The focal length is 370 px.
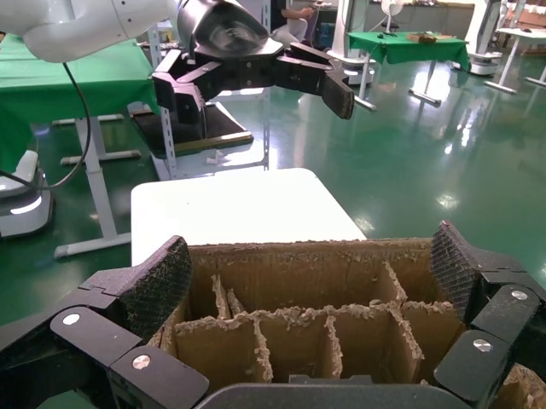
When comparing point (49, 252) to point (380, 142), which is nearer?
point (49, 252)

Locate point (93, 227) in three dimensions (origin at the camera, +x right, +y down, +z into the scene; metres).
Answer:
(-0.898, 0.113, 1.882)

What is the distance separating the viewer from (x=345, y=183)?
2533mm

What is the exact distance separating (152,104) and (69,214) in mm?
899

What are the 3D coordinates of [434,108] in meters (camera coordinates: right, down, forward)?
(1.678, -0.996, 3.808)

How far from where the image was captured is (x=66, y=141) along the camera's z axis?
8.986ft

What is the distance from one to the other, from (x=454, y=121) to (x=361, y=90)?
1.040 m

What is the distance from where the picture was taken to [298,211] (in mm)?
1079

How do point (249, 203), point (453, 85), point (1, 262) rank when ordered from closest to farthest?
point (249, 203), point (1, 262), point (453, 85)

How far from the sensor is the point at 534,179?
264.5 cm

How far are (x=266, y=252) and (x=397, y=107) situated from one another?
373.7 centimetres

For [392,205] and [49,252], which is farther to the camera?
[392,205]

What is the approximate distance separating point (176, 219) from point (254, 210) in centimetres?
21.8

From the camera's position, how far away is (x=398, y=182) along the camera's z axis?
2.558 meters

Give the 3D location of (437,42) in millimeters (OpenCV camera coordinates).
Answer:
(1542, -1527, 3443)

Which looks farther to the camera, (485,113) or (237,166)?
(485,113)

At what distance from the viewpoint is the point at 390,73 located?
4914 millimetres

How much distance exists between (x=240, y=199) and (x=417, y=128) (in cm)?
274.9

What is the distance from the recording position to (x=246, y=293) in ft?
1.630

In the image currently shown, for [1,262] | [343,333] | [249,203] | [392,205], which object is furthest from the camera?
[392,205]

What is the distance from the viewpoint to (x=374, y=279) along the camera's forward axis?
53.4cm

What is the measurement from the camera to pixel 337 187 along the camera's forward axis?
249.1 cm

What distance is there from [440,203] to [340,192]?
2.102 feet
